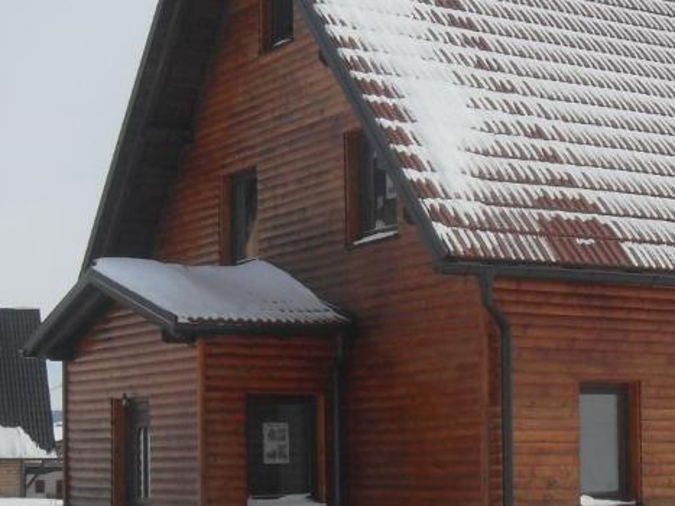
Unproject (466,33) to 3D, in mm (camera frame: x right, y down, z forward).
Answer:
(1300, -2204, 15177)

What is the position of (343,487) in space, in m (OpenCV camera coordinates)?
(0.05, 2.30, 14.55)

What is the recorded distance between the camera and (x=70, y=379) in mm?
16807

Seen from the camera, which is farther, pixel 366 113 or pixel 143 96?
pixel 143 96

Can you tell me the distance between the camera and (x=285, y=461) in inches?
568

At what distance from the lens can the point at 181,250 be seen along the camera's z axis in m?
18.3

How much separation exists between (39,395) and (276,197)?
30538 mm

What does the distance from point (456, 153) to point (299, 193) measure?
279 centimetres

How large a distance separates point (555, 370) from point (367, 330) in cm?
204

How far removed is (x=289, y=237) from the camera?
1591 cm

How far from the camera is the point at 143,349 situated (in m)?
15.1

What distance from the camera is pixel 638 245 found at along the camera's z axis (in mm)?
13682

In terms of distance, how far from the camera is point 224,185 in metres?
17.3

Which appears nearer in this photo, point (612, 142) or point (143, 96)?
point (612, 142)

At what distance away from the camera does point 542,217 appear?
13325 millimetres

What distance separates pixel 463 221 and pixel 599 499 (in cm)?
304

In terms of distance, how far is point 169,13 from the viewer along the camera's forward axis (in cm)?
1713

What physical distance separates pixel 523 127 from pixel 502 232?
5.90ft

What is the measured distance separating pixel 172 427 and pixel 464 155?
384 cm

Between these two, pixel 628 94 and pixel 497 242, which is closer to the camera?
pixel 497 242

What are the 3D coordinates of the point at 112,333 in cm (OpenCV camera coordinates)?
(-234, 84, 1575)
